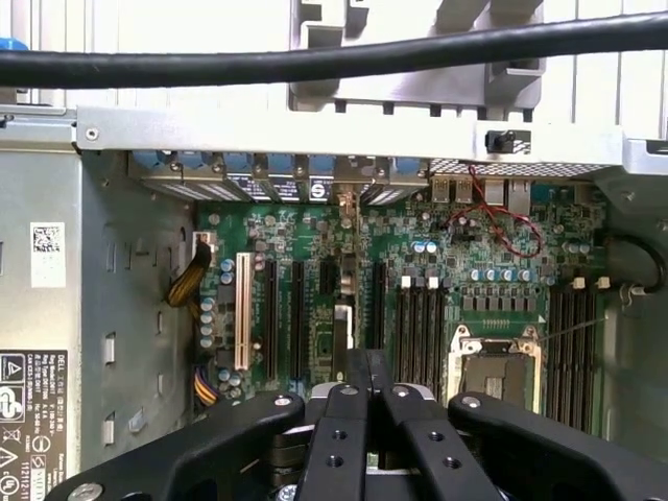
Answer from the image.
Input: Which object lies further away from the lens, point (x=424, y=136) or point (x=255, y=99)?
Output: point (x=255, y=99)
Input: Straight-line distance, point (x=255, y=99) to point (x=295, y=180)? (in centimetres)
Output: 15.6
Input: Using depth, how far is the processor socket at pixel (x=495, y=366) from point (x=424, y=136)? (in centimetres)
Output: 22.7
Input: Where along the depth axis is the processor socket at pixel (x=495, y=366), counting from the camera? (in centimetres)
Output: 32.3
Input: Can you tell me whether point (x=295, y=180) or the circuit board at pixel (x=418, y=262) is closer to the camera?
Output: point (x=295, y=180)
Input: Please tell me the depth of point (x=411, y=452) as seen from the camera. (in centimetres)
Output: 8.5
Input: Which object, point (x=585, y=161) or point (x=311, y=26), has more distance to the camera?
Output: point (x=311, y=26)
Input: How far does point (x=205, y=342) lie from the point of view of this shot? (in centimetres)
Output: 30.2
